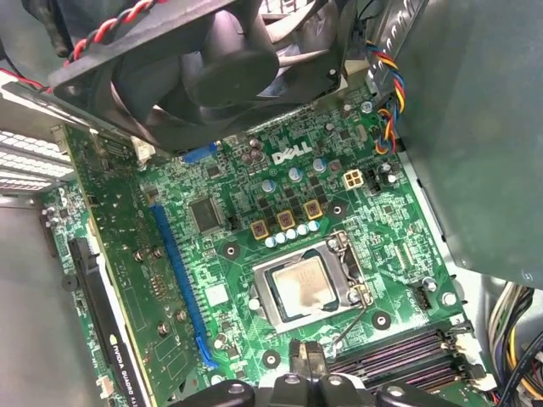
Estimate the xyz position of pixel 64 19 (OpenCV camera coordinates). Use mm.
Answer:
(-56, -51, 90)

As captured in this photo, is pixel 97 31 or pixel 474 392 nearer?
pixel 97 31

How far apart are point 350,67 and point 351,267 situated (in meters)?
0.122

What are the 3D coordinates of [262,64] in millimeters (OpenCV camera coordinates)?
(-3, -52, 121)

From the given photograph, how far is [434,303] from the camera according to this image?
0.687 ft

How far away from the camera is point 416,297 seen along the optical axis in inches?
8.27

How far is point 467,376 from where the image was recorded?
0.624ft

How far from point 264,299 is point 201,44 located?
0.522ft

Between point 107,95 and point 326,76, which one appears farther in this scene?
point 326,76

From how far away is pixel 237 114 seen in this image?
0.168 metres

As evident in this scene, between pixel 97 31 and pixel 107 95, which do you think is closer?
pixel 97 31

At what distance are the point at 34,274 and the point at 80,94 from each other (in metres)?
0.175

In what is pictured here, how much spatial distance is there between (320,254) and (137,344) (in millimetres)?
116

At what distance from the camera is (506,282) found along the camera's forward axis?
7.99 inches

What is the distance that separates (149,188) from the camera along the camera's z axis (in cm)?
23.1

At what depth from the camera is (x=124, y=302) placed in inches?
6.19

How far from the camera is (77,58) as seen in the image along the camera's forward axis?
0.281 ft

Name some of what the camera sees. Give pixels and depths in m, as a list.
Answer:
- black fan (212,59): 0.110 m
- graphics card (109,315): 0.157 m
